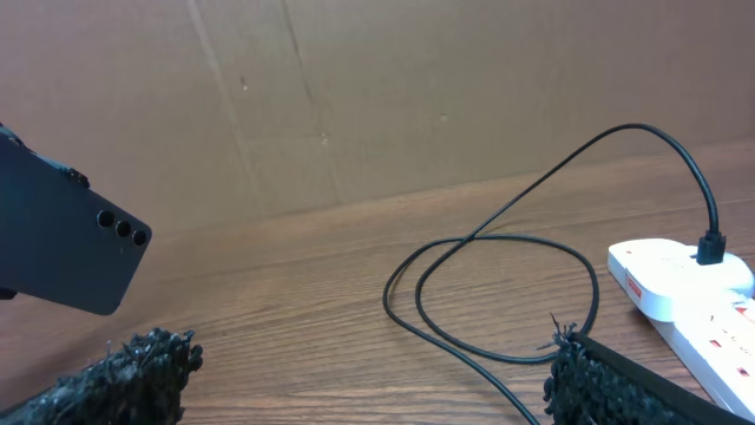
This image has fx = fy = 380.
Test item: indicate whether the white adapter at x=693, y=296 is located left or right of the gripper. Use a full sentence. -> The white adapter at x=693, y=296 is positioned to the gripper's right.
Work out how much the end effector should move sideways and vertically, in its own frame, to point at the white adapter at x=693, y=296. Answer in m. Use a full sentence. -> The sideways and vertical offset from the gripper's axis to the white adapter at x=693, y=296 is 0.213 m to the right and 0.087 m down.
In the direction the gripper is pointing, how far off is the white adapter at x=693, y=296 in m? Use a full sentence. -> Depth-wise, along the approach, the white adapter at x=693, y=296 lies in front of the fingers by 0.137 m.
